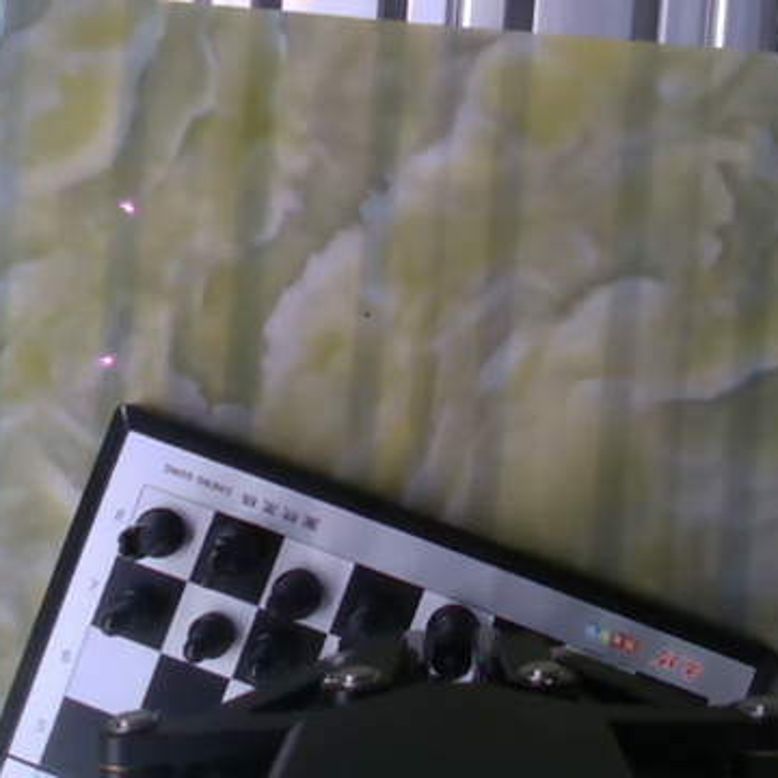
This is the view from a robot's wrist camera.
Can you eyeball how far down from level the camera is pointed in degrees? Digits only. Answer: 84
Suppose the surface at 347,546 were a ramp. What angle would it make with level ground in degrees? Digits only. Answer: 2
